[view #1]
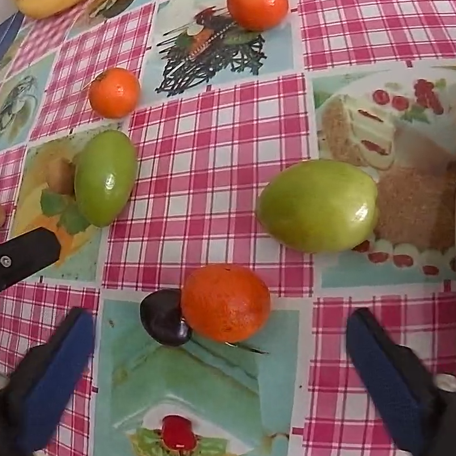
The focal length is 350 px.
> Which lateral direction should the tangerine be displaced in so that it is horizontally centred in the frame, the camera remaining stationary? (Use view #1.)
right
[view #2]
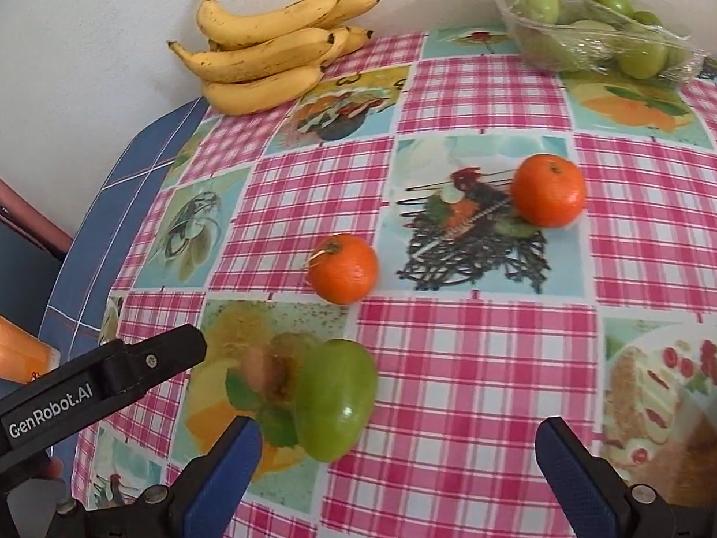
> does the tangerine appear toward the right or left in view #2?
right
